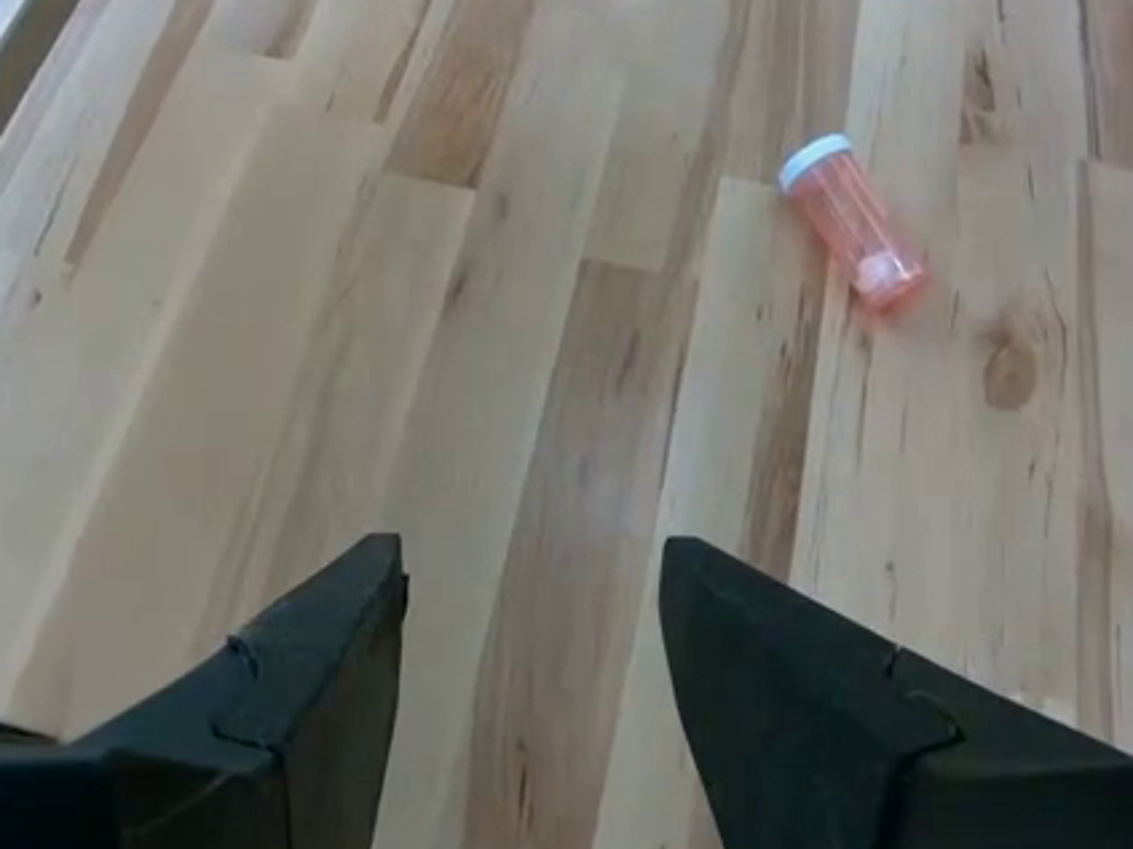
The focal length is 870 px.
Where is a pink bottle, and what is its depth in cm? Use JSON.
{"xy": [858, 220], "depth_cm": 30.2}
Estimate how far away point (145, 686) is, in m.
0.26
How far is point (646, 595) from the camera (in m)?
0.27
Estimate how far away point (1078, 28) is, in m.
0.35
